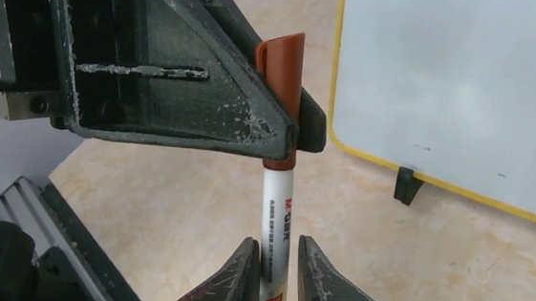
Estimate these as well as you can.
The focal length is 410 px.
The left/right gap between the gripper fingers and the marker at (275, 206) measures 1 millimeter to the left.
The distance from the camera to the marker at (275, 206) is 132 millimeters.
